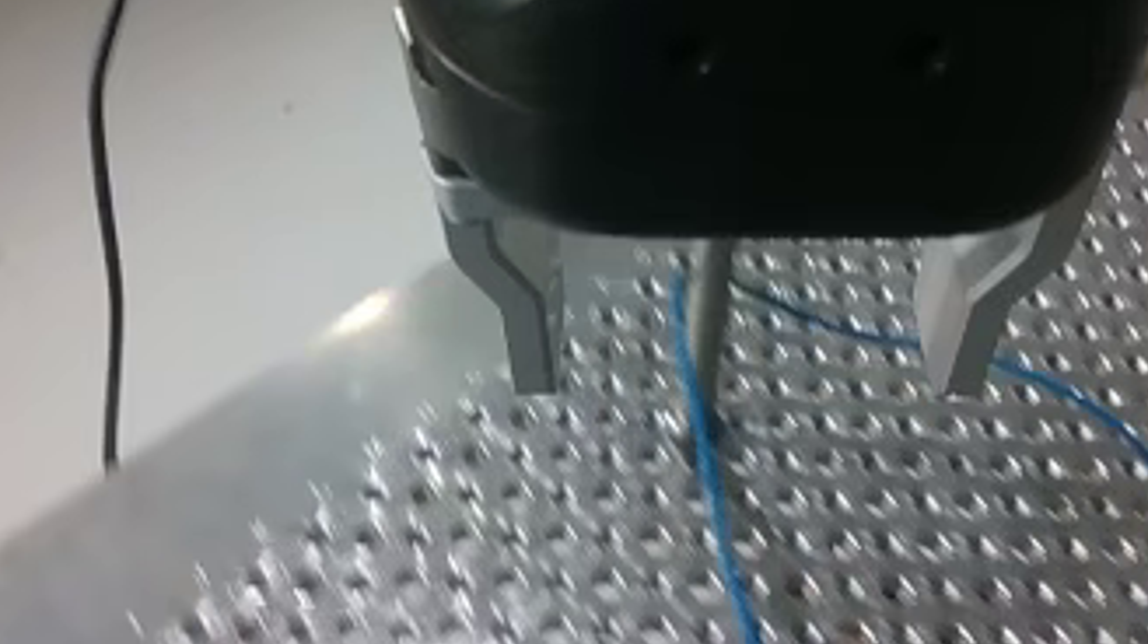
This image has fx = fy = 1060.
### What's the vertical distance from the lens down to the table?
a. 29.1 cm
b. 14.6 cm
a

